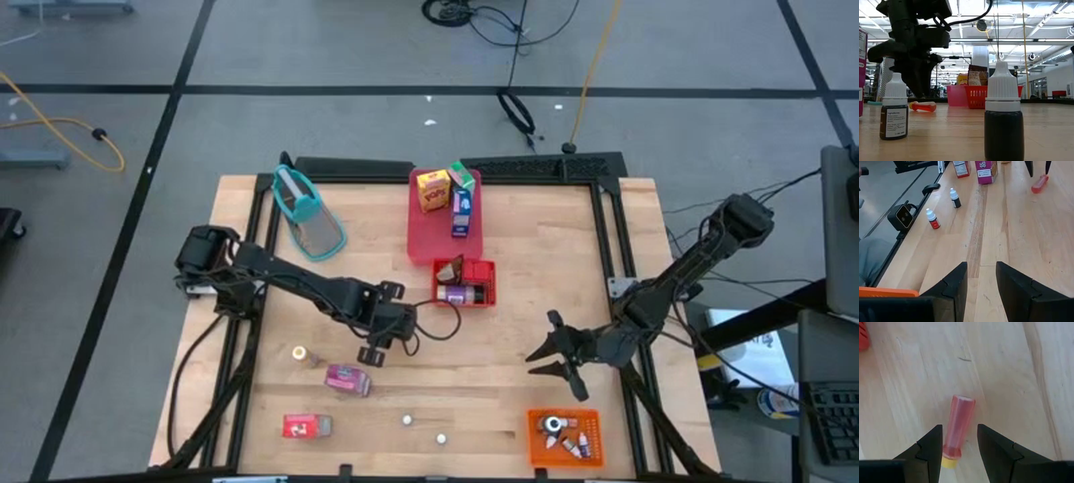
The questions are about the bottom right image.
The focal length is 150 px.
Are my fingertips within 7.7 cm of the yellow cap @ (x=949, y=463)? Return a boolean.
true

